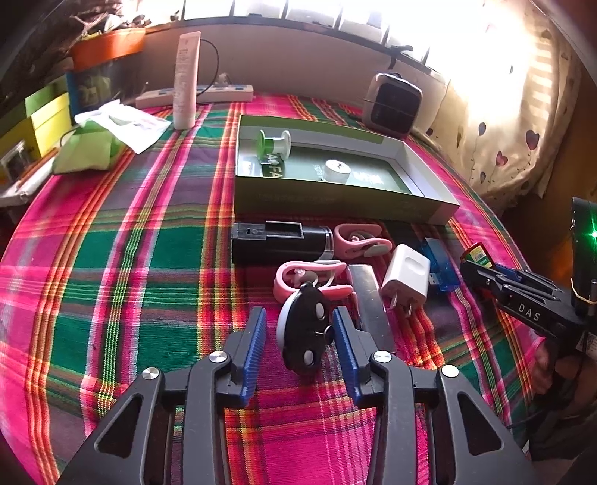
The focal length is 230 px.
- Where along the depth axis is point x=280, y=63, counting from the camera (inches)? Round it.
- approximately 17 inches
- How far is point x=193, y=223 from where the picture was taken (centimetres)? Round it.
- approximately 16 centimetres
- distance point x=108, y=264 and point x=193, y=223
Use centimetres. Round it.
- approximately 7 centimetres
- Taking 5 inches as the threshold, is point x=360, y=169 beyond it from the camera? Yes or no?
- yes
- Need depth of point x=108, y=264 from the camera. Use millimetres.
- approximately 124 millimetres
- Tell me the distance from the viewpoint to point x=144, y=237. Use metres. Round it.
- approximately 0.14 metres
